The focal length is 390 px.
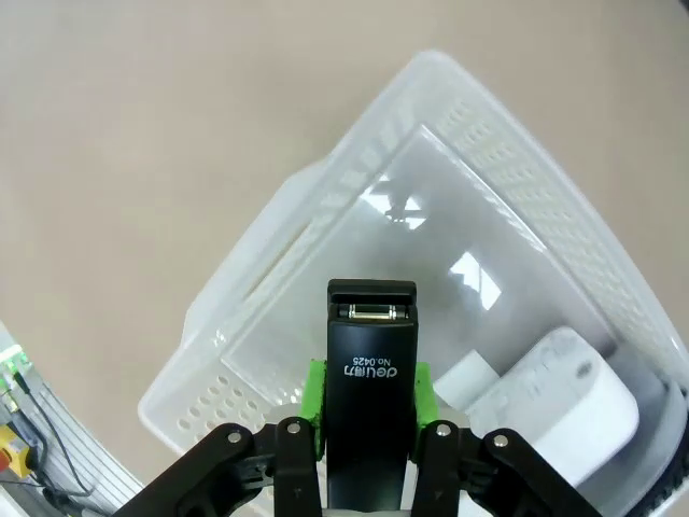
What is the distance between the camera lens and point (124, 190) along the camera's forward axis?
23.2 cm

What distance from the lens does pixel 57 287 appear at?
25.6 centimetres

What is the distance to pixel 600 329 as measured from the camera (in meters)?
0.21

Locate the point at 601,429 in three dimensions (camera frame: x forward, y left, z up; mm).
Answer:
(148, -124, -79)

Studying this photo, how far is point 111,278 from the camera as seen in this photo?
24.6cm

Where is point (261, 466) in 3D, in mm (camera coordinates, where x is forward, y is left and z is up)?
(95, 23, -55)

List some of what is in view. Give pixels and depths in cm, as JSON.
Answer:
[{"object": "black stapler", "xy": [369, 377], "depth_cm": 11.4}]

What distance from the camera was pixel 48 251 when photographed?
25.1cm

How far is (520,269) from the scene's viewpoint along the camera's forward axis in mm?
210

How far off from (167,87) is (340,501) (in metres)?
0.25

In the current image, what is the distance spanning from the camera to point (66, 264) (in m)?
0.25

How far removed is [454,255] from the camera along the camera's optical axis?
213 mm

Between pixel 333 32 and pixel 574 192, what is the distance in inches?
6.56

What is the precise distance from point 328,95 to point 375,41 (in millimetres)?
42

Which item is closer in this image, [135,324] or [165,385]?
[165,385]

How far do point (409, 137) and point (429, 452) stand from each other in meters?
0.16

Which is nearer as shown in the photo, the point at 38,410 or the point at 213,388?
the point at 213,388

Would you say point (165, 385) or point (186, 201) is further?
point (186, 201)
